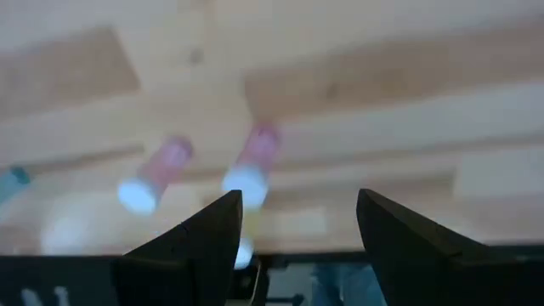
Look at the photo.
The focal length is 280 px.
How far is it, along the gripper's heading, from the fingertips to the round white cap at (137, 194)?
57 mm

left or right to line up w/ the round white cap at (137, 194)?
left

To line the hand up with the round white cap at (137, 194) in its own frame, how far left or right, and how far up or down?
left by 97 mm and down by 29 mm

